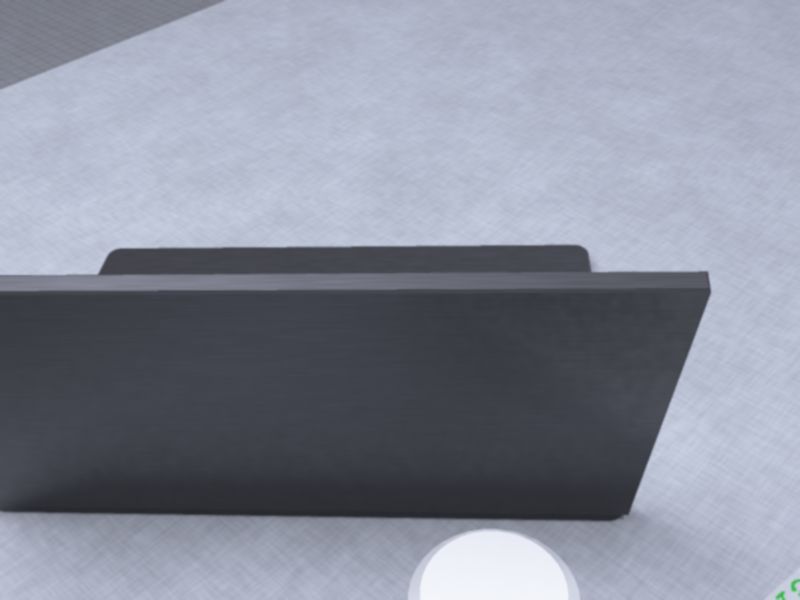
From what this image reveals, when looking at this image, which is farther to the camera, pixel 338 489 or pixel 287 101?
pixel 287 101

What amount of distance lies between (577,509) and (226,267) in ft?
0.958

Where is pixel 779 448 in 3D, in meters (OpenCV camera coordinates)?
(0.200, 0.078, 0.509)

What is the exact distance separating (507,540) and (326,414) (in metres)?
0.106

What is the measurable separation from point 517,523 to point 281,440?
13.8 centimetres

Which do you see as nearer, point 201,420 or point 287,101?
point 201,420

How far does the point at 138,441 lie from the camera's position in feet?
1.375

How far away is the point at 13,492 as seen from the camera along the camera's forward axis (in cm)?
47.8

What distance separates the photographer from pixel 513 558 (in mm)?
304

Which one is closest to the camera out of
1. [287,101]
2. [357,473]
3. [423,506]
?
[357,473]

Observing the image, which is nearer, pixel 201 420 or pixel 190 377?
pixel 190 377

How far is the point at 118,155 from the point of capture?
31.07 inches

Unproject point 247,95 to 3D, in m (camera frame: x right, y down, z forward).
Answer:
(-0.136, -0.182, 0.861)

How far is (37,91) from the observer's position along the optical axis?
2.920 feet

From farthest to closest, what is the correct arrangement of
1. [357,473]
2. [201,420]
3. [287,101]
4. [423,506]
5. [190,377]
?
[287,101], [423,506], [357,473], [201,420], [190,377]

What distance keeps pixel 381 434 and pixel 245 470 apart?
77 mm

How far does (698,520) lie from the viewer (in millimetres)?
476

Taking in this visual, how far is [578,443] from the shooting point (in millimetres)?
403

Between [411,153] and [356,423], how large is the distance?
0.409m

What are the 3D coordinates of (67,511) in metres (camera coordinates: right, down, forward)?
(-0.171, 0.109, 0.497)

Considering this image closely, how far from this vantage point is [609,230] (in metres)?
0.671

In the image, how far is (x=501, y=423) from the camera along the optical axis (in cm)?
38.9

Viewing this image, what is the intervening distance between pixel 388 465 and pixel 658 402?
0.126m
